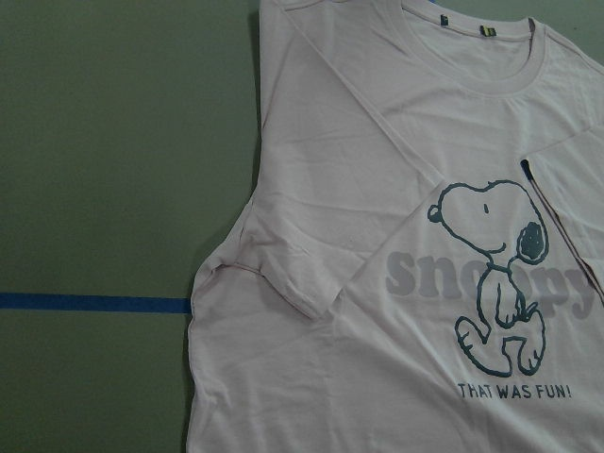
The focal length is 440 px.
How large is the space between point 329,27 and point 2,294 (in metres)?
0.335

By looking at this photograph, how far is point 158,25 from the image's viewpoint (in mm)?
356

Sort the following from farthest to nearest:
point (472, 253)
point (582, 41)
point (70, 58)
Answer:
point (582, 41), point (472, 253), point (70, 58)

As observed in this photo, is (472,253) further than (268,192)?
Yes

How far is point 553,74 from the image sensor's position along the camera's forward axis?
464 millimetres

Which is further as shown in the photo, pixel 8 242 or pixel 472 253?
pixel 472 253

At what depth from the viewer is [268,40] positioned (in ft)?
1.240

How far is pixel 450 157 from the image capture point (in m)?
0.397

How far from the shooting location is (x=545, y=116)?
444 mm

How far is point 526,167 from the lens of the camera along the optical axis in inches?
16.38

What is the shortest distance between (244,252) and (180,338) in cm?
7.4

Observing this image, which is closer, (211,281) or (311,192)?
(211,281)

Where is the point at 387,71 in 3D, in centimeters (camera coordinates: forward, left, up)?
(40.5, -7.8, 14.6)

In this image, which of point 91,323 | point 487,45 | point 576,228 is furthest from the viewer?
point 487,45

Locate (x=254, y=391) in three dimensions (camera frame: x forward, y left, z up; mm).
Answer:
(297, 33, -110)

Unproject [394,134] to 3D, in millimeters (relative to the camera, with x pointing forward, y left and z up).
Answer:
(387, -81, 83)

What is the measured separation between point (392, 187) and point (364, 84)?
0.099 meters

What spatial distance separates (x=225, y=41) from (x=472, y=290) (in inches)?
11.51

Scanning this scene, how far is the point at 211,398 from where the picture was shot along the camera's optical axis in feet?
0.946

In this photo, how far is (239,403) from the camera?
29.2cm

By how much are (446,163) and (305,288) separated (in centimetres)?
17.8

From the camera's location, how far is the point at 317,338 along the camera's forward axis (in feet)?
1.044
